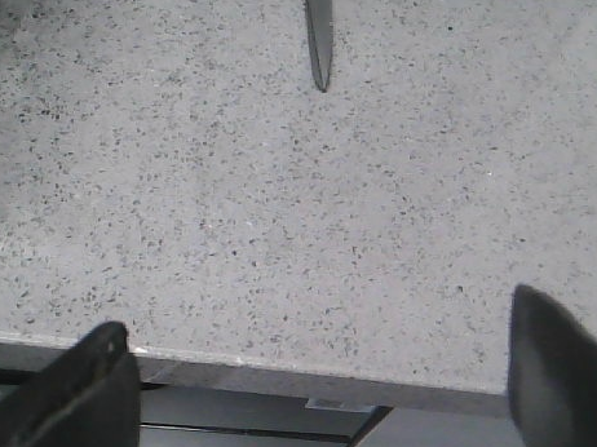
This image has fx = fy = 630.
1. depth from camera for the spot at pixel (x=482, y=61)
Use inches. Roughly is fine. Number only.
14
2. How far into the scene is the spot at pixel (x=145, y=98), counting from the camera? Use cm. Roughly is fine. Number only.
32
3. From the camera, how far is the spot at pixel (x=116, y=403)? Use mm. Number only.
106
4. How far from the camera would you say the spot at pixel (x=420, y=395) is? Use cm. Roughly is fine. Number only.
28
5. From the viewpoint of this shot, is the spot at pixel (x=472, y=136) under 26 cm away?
no
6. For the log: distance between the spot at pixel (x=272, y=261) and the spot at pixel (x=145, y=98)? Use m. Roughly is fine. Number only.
0.11
